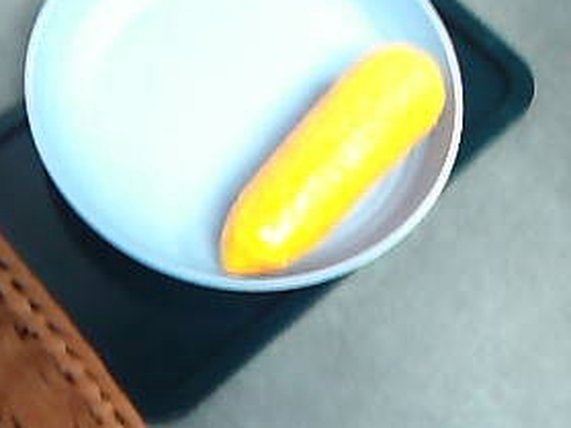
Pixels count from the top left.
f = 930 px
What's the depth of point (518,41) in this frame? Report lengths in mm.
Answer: roughly 503 mm
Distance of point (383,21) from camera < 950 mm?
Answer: yes
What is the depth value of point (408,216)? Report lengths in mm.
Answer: roughly 426 mm
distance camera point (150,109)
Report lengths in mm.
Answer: roughly 459 mm
